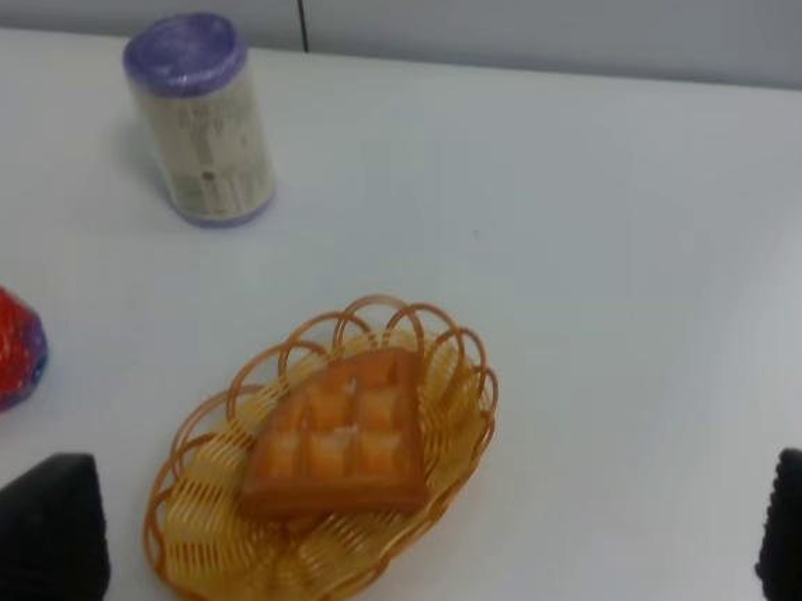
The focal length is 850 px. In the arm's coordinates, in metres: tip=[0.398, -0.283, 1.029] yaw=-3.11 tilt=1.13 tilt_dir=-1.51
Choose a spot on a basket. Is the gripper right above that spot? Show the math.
Basket: at (459, 350)
Where the gripper would land: below the image
Offset right in the image ≈ 0.008 m
Offset up in the image ≈ 0.205 m
Image right, in the arm's axes = (cos(yaw), sin(yaw)) = (cos(-3.11), sin(-3.11)) = (-1.000, -0.032)
Image up, in the arm's axes = (-sin(yaw), cos(yaw)) = (0.032, -1.000)
Move = offset right × image right + offset up × image up = 0.008 × (-1.000, -0.032) + 0.205 × (0.032, -1.000) = (-0.001, -0.205) m
Goal = tip + move = (0.398, -0.283) + (-0.001, -0.205) = (0.397, -0.488) m
Length of the move = √((-0.001)² + (-0.205)²) = 0.205 m
Lined up (within 0.02 m)? 0.205 ≥ 0.02, so no
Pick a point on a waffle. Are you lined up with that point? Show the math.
Waffle: at (343, 438)
Where the gripper would land: below the image
Offset right in the image ≈ -0.045 m
Offset up in the image ≈ 0.152 m
Image right, in the arm's axes = (cos(yaw), sin(yaw)) = (cos(-3.11), sin(-3.11)) = (-1.000, -0.032)
Image up, in the arm's axes = (-sin(yaw), cos(yaw)) = (0.032, -1.000)
Move = offset right × image right + offset up × image up = -0.045 × (-1.000, -0.032) + 0.152 × (0.032, -1.000) = (0.050, -0.151) m
Goal = tip + move = (0.398, -0.283) + (0.050, -0.151) = (0.448, -0.434) m
Length of the move = √(0.050² + (-0.151)²) = 0.159 m
Lined up (within 0.02 m)? 0.159 ≥ 0.02, so no
